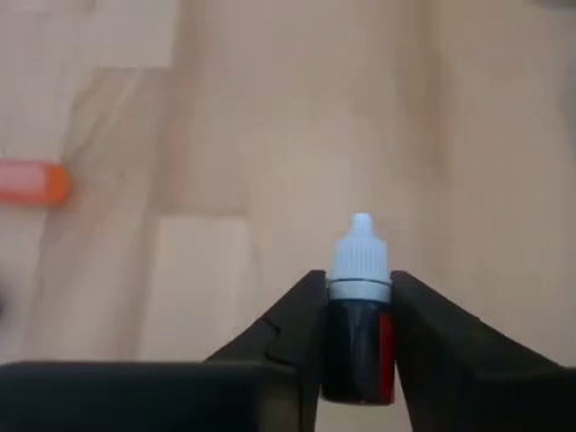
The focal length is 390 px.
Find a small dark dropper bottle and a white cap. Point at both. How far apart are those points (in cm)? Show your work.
Small dark dropper bottle: at (359, 342), depth ≈ 8.8 cm
White cap: at (360, 258), depth ≈ 9.7 cm
Difference in the image plane ≈ 1.8 cm
Depth difference = 9.7 − 8.8 = 0.9 cm
Straight-line distance = √(difference in the image plane² + depth difference²) = √(1.8² + 0.9²) = 2.0 cm
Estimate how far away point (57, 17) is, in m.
0.20
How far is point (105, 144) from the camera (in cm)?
18.4
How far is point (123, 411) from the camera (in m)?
0.04
